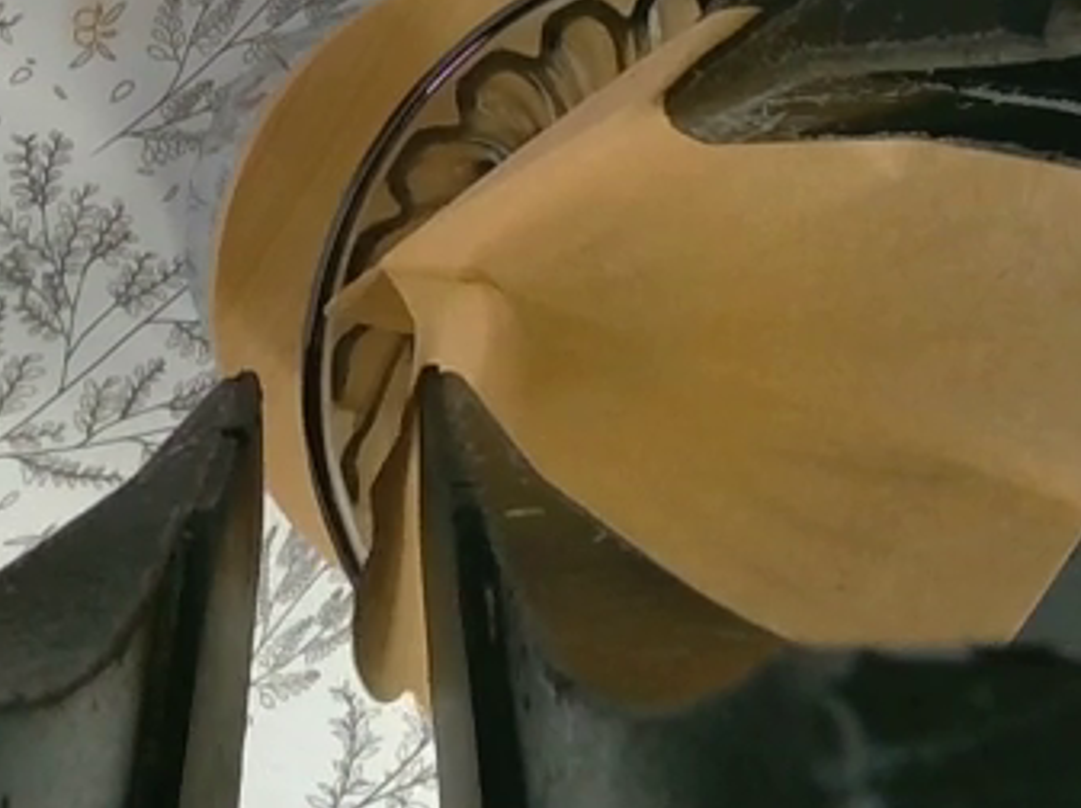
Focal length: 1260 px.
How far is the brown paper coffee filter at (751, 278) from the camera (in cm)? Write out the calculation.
Physical size ≈ 9.4 cm
Endpoints: (566, 123), (1069, 546)
Size in pixels = sqrt((1069 - 566)^2 + (546 - 123)^2) = 657 px
Depth = focal length * physical size / size in pixels = 1260 * 9.4 / 657 = 18.0 cm
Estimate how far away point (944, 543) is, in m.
0.181
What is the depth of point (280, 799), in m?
0.334
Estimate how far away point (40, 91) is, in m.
0.298
